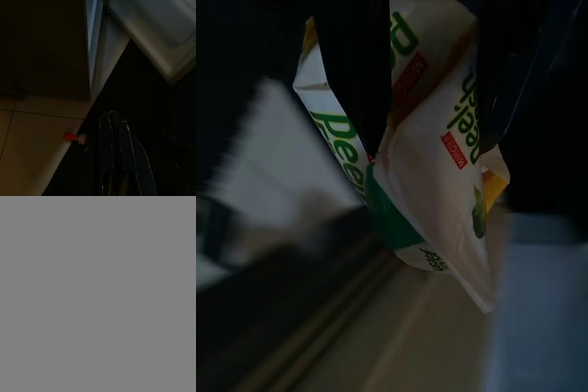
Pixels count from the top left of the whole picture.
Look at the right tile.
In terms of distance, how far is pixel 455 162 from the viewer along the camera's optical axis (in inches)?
3.03

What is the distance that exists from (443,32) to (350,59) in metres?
0.030

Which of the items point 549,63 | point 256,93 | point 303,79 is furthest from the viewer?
point 256,93

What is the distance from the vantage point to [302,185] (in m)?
0.861

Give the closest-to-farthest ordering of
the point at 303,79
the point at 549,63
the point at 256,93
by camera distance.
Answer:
1. the point at 549,63
2. the point at 303,79
3. the point at 256,93

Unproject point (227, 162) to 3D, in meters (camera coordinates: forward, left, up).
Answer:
(0.920, 0.463, 0.093)

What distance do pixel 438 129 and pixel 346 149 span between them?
39 millimetres

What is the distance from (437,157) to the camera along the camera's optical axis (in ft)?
0.244

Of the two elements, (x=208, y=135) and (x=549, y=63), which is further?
(x=208, y=135)

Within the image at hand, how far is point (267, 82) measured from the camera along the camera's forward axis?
2.717 feet

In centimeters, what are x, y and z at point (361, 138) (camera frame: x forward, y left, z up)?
(8.2, 0.8, 1.4)

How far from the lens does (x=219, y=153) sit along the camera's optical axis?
89.6cm

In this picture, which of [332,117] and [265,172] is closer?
[332,117]

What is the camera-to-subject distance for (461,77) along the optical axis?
78mm

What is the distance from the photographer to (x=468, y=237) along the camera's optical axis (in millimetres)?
80

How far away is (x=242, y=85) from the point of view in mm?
811

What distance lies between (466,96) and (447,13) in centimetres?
2.6

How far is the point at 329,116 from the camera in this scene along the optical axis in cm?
9.8

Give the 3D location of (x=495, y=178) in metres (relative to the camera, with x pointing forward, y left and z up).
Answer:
(0.114, -0.037, 0.006)

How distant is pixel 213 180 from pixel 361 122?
998 mm

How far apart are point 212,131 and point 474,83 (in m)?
0.926

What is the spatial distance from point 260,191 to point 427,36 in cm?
91.6
